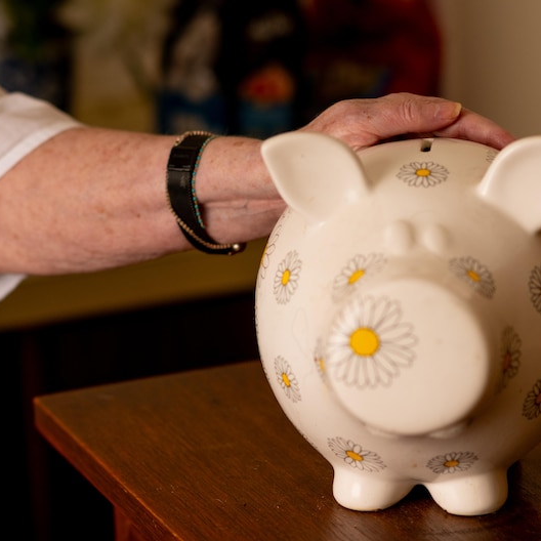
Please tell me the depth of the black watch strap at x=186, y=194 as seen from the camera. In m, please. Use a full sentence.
In camera coordinates, the black watch strap at x=186, y=194 has a depth of 1.040 m.
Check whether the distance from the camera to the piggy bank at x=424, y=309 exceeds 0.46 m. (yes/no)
yes
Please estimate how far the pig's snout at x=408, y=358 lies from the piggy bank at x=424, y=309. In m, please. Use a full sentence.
A string stretched from the pig's snout at x=408, y=358 to the piggy bank at x=424, y=309 would measure 0.025 m.
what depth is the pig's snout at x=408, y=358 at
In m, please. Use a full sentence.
The pig's snout at x=408, y=358 has a depth from the camera of 0.796 m.
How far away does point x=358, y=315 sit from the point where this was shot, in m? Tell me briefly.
The range from the camera to point x=358, y=315 is 0.798 m.
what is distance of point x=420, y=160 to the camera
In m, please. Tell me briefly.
The z-distance from the camera to point x=420, y=160 is 0.863 m.
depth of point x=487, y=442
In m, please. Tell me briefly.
In camera coordinates, point x=487, y=442 has a depth of 0.851 m.
